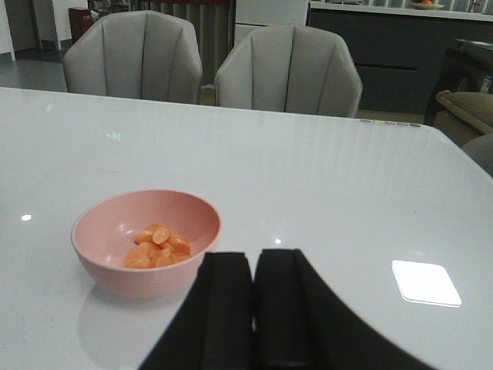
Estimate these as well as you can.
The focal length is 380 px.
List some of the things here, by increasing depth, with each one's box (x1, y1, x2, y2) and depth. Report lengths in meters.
1. orange carrot slice: [154, 257, 174, 267], 0.372 m
2. orange carrot slice: [159, 243, 173, 257], 0.387 m
3. pink bowl: [71, 190, 222, 298], 0.387 m
4. orange carrot slice: [174, 252, 190, 262], 0.389 m
5. orange carrot slice: [153, 227, 170, 244], 0.393 m
6. orange carrot slice: [167, 234, 191, 255], 0.393 m
7. orange carrot slice: [135, 230, 153, 244], 0.400 m
8. orange carrot slice: [145, 223, 169, 233], 0.410 m
9. grey upholstered chair: [462, 133, 493, 177], 0.749 m
10. grey upholstered chair: [216, 25, 362, 117], 1.312 m
11. grey upholstered chair: [63, 11, 202, 103], 1.388 m
12. brown cushion: [437, 90, 493, 134], 1.418 m
13. grey upholstered chair: [433, 90, 493, 146], 1.442 m

